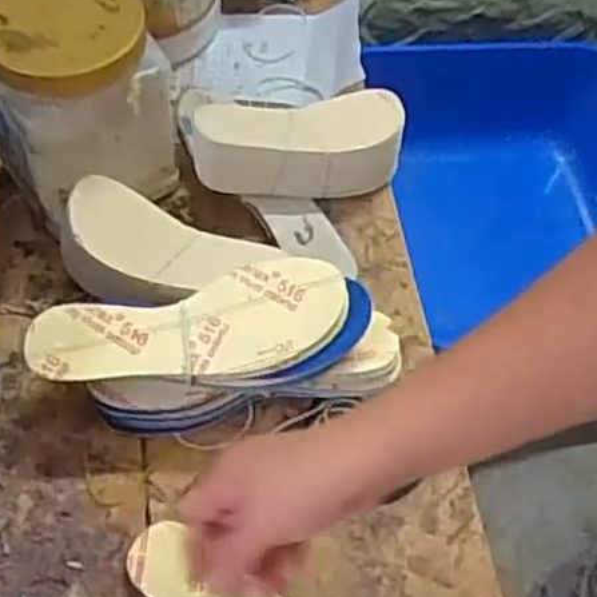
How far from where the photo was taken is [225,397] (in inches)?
25.10

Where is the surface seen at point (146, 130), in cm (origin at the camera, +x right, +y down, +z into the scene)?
(-11.9, -13.1, 68.8)

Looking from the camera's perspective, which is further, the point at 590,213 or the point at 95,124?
the point at 590,213

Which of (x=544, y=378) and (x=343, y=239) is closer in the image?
(x=544, y=378)

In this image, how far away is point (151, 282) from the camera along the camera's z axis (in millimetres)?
658

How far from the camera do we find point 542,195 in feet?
5.284

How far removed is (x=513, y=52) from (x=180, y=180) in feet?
3.019

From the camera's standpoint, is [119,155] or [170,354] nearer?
[170,354]

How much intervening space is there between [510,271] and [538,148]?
226 millimetres

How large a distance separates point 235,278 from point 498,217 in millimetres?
1061

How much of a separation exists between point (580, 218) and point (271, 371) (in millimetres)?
1171

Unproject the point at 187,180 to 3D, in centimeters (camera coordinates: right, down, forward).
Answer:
(-9.7, -10.3, 77.4)

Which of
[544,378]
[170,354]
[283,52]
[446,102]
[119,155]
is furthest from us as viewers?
[446,102]

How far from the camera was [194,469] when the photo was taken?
2.092 feet

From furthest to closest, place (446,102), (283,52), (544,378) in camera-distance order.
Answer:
(446,102)
(283,52)
(544,378)

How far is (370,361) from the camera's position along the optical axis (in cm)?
63.1

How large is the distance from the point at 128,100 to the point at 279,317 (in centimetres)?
19.9

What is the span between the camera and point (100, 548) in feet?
1.978

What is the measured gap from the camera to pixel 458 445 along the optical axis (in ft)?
1.430

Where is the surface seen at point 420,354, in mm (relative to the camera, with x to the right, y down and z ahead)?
(95, 44, 691)

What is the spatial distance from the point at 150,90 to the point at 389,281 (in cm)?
24.4

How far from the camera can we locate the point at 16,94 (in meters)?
0.624

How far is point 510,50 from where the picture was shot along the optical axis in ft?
4.921
